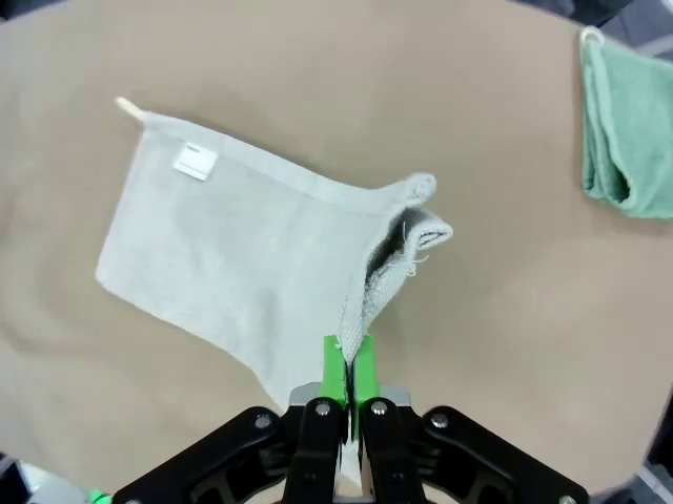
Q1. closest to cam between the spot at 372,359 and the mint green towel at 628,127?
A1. spot at 372,359

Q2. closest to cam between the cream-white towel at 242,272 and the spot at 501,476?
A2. spot at 501,476

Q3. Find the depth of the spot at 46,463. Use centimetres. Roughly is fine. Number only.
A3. 36

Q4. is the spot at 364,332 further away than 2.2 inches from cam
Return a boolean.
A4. true

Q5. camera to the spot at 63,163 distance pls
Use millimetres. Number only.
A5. 303

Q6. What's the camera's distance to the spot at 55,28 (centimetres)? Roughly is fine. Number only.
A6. 28

